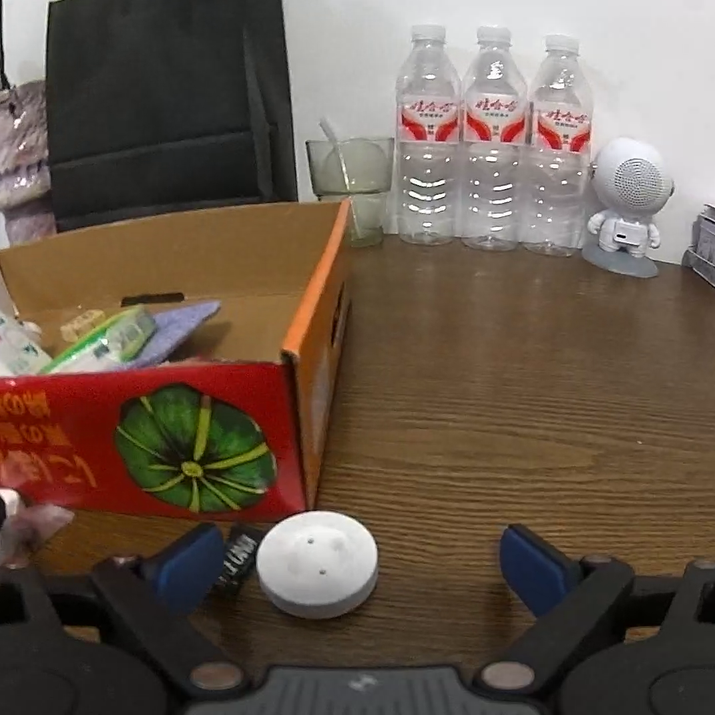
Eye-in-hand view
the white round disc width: 4.0 centimeters
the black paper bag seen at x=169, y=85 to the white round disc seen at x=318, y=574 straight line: 44.3 centimeters
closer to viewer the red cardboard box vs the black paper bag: The red cardboard box
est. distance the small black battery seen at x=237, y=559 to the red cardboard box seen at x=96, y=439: 6.7 centimeters
